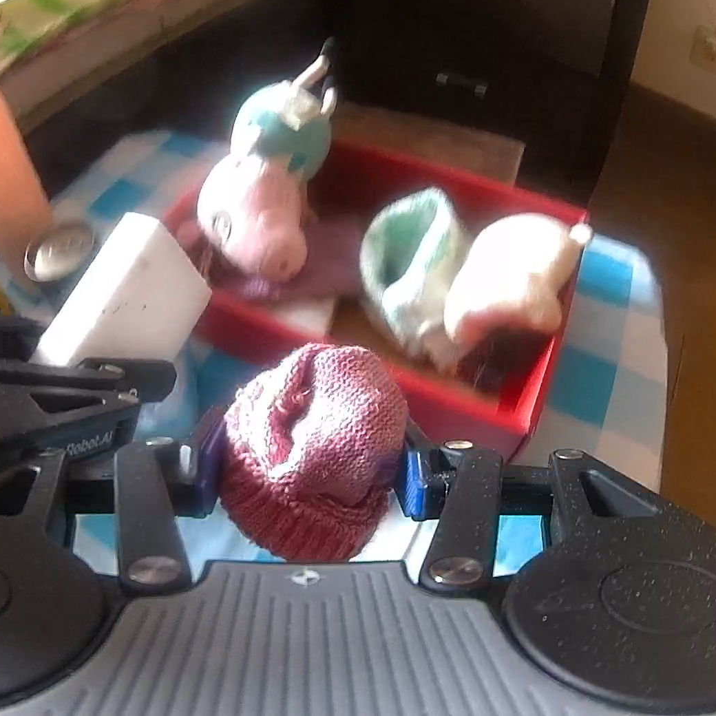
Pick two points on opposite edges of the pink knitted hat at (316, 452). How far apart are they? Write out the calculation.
Actual size ≈ 3.8 cm
Opposite edges: (225, 444), (398, 461)
Size in pixels = √((398 − 225)² + (461 − 444)²) = 174 px
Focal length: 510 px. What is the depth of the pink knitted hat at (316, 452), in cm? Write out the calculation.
Depth = focal length × actual size / size in pixels = 510 × 3.8 / 174 = 11.1 cm
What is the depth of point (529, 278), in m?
0.279
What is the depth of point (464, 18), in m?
0.676
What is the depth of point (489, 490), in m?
0.077
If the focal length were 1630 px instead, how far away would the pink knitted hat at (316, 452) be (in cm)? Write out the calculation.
Depth = focal length × actual size / size in pixels = 1630 × 3.8 / 174 = 35.6 cm
